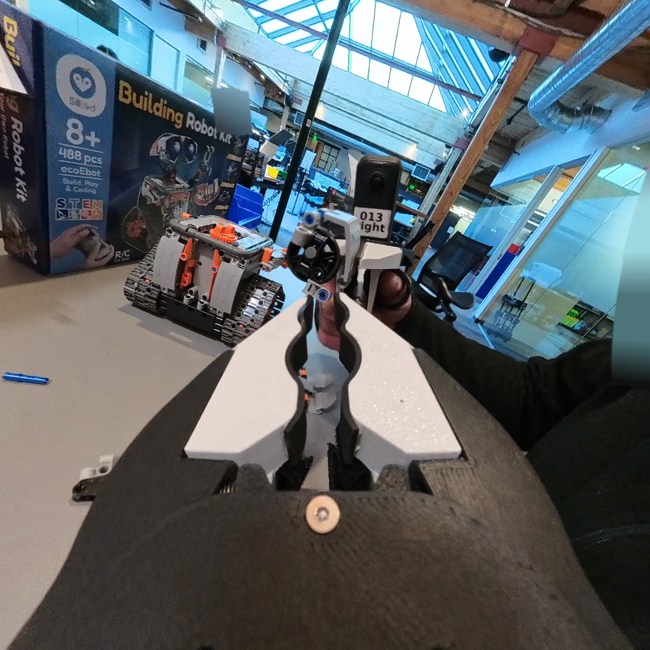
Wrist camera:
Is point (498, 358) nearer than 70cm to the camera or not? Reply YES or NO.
YES
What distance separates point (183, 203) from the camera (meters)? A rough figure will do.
It's roughly 0.43m from the lens.
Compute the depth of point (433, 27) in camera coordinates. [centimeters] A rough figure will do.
That's 402cm.
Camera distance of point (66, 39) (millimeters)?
225mm from the camera.
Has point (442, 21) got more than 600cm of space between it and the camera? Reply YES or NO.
NO
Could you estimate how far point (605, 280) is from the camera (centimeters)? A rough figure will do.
Somewhere near 299cm.
